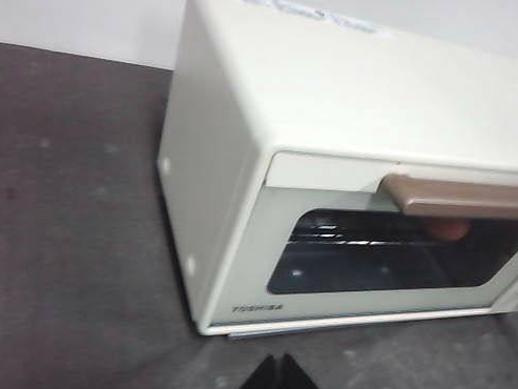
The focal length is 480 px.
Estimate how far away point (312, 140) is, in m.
0.250
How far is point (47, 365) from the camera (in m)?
0.334
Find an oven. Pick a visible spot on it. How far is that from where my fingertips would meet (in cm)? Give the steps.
Where the fingertips would meet: at (283, 367), depth ≈ 12.3 cm
Oven: at (356, 158), depth ≈ 26.3 cm
Forward = object depth - fingertip depth = 26.3 - 12.3 = 14.0 cm
Right of the fingertips ≈ 4.1 cm
Down from the fingertips ≈ -8.2 cm
Total distance = √(forward² + right² + down²) = √(14.0² + 4.1² + (-8.2)²) = 16.7 cm
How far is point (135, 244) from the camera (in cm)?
43.8
